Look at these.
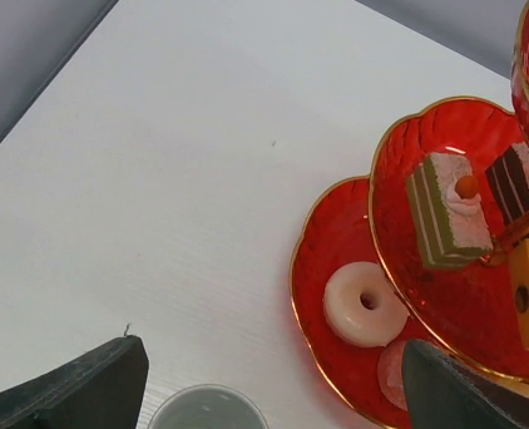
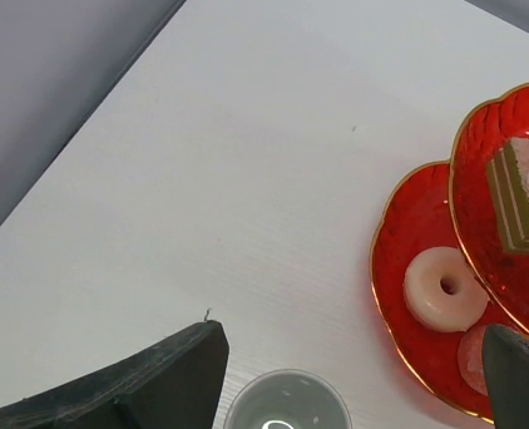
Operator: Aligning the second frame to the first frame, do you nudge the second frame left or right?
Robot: left
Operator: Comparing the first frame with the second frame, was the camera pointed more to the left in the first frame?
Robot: no
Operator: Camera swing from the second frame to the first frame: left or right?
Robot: right
